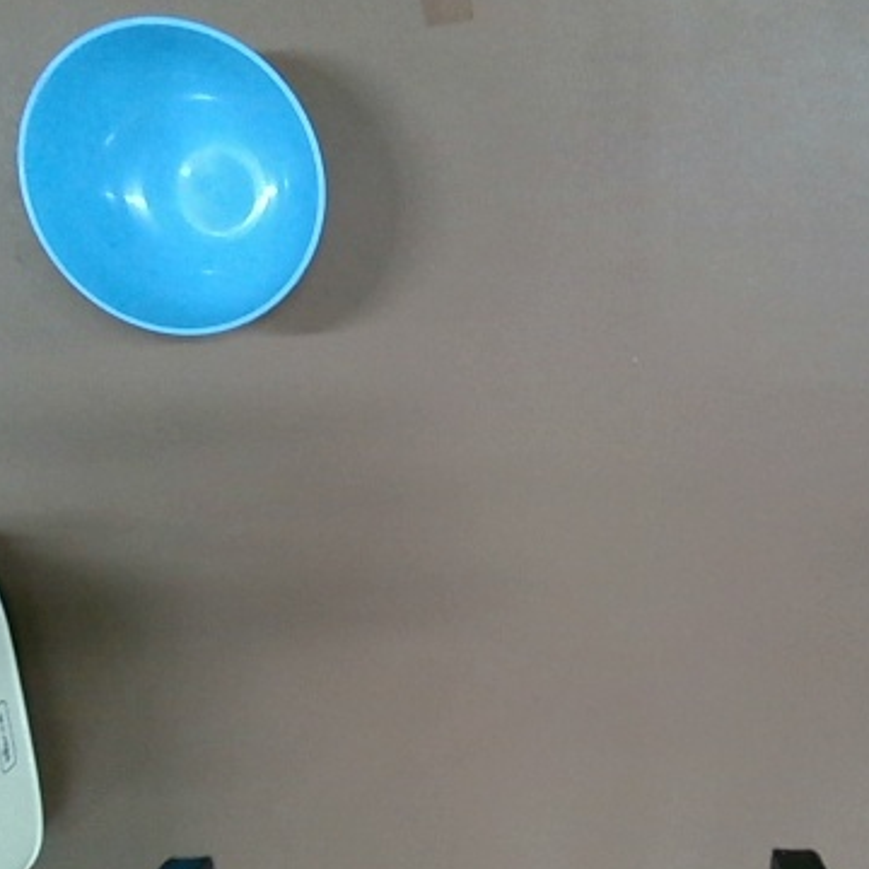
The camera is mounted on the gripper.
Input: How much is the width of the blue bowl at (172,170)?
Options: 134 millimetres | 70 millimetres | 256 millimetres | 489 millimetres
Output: 134 millimetres
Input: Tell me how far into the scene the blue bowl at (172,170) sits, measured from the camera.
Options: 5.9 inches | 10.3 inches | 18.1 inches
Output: 18.1 inches
